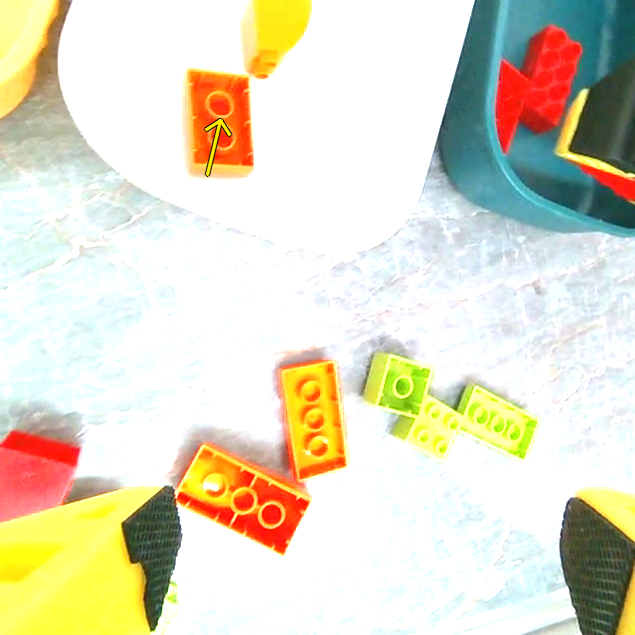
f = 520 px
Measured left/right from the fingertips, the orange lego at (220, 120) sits 7.6 cm to the left.
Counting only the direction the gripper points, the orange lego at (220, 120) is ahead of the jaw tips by 20.5 cm.
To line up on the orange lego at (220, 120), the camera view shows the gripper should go up.
